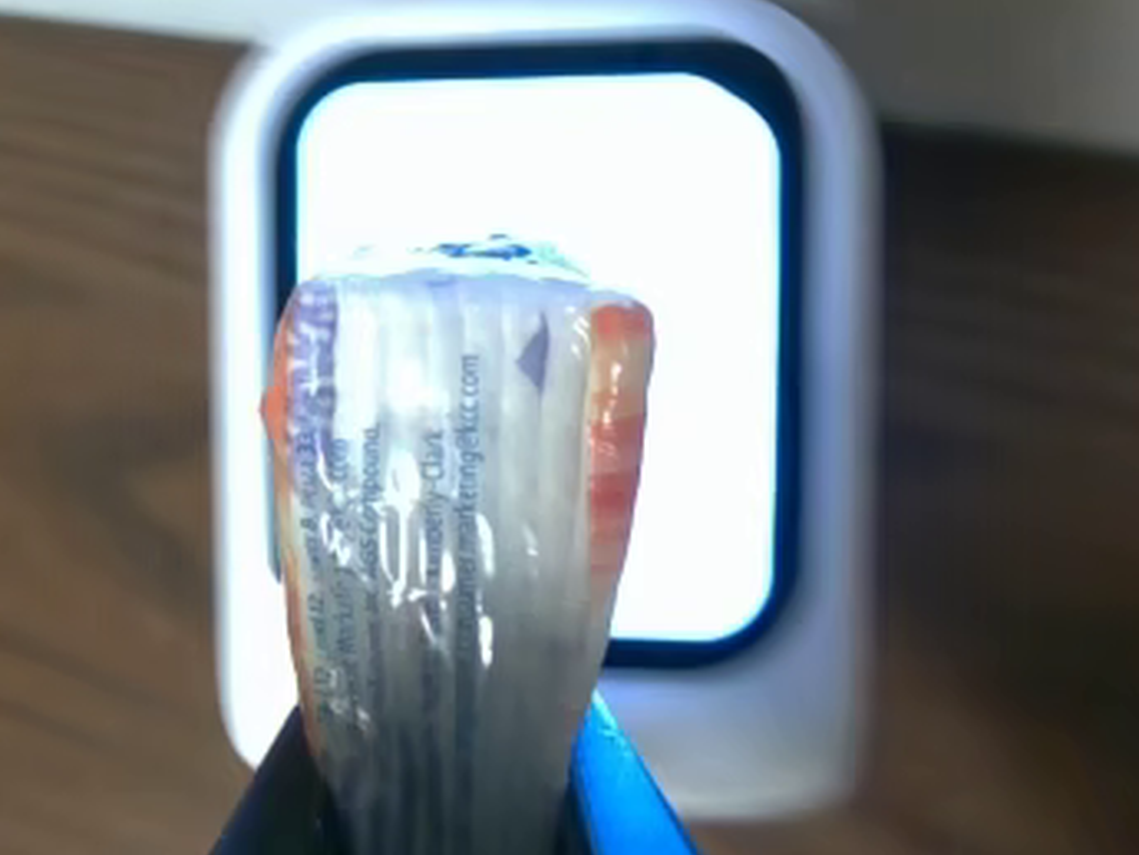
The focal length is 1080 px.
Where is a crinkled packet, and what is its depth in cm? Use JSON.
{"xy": [457, 361], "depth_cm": 7.4}
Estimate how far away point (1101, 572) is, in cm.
20.4
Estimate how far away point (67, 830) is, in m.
0.212
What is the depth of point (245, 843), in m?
0.067
